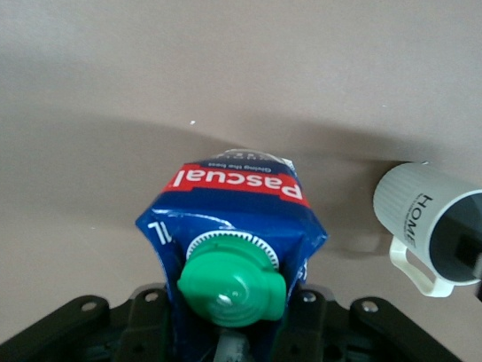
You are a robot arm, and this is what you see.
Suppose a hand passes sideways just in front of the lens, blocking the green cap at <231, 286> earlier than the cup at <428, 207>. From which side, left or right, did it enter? left
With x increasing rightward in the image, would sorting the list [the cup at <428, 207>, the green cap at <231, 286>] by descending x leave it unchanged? yes
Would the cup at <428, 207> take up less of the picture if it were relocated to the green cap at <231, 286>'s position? no
